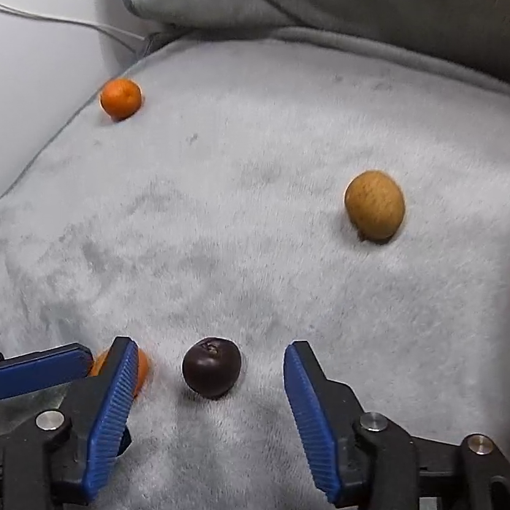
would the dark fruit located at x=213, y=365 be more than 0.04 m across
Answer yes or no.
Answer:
no
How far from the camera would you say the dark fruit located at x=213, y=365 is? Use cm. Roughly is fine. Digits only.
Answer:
14
